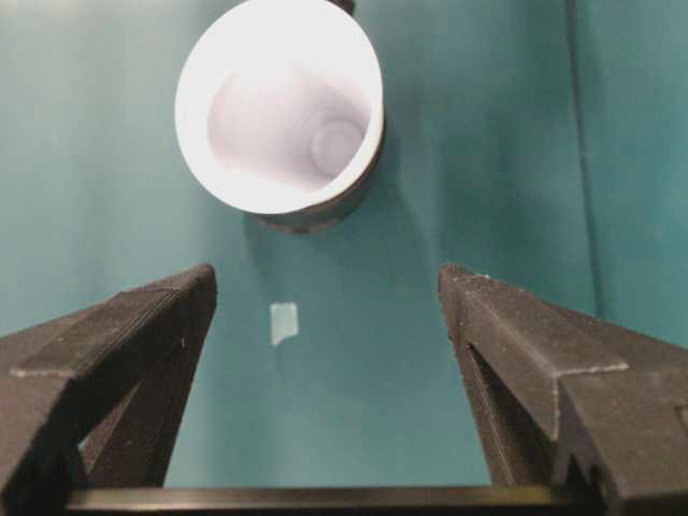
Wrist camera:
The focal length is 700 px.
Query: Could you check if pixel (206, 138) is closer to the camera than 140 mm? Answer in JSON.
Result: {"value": false}
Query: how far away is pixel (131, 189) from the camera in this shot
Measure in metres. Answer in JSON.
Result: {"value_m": 0.339}
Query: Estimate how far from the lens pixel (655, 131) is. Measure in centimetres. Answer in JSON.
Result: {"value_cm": 34.7}
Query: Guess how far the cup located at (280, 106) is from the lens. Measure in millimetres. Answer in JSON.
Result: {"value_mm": 307}
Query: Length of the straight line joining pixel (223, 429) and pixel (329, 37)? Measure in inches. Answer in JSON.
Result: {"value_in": 7.1}
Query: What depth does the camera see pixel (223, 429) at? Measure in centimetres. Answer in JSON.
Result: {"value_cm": 32.5}
